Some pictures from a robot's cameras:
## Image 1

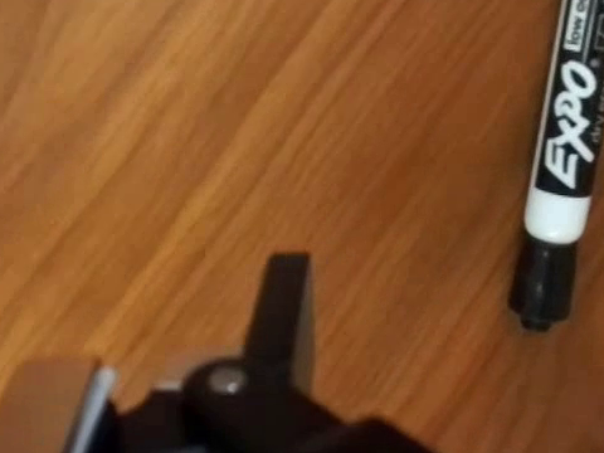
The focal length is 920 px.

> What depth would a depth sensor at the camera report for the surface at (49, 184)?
The camera is 258 millimeters from the surface at (49, 184).
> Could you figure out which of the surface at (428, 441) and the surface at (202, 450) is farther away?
The surface at (428, 441), it's more distant.
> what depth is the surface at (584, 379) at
The camera is 275 millimeters from the surface at (584, 379).
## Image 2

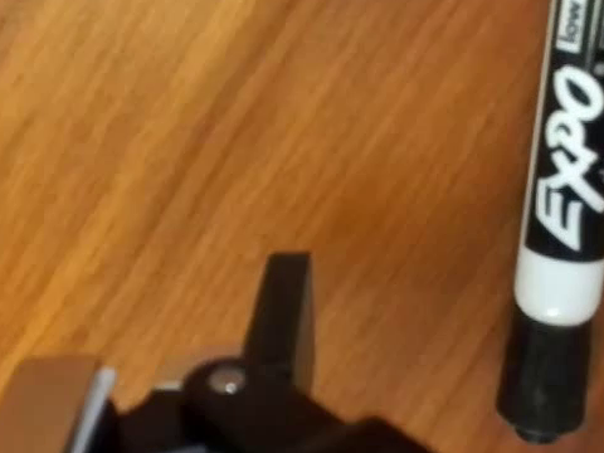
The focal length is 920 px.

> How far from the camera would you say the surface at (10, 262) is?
Somewhere near 199 millimeters.
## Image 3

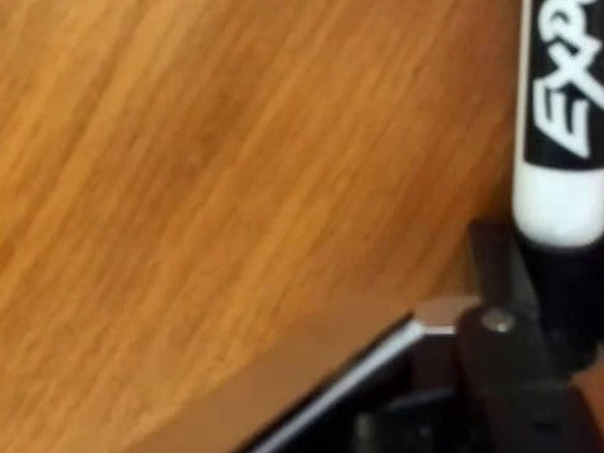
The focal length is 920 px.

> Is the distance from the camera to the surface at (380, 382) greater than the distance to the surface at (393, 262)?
No
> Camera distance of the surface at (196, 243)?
Somewhere near 180 millimeters.
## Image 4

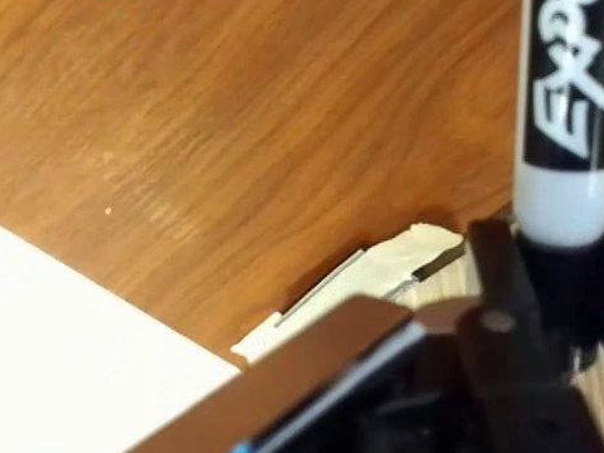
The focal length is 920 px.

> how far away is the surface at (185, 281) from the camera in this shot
Approximately 350 millimeters.
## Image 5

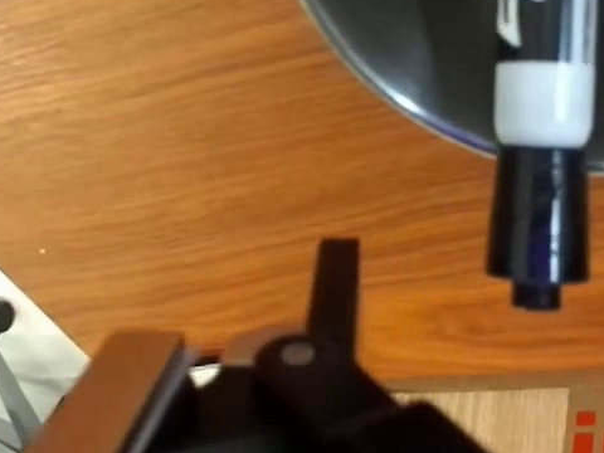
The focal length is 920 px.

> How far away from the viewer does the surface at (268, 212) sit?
Depth: 316 millimeters.
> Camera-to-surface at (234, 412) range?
I'd say 118 millimeters.
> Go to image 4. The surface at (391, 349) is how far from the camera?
118 millimeters.
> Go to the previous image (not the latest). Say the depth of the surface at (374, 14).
It's 269 millimeters away.
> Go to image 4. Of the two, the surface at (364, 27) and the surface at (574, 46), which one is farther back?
That would be the surface at (364, 27).
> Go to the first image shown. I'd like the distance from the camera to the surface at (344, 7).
It's 238 millimeters away.
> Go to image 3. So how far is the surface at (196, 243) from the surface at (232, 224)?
Roughly 8 millimeters in a straight line.
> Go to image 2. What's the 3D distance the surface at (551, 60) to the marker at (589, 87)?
I'd say 9 millimeters.
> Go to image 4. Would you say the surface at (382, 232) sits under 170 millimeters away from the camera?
No
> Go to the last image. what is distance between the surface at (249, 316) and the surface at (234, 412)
Straight line: 252 millimeters.
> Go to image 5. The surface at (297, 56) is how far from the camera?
The camera is 258 millimeters from the surface at (297, 56).
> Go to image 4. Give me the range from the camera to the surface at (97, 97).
It's about 297 millimeters away.
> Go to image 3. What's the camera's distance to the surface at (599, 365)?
The depth is 160 millimeters.
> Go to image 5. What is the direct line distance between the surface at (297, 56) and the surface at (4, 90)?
The distance is about 111 millimeters.
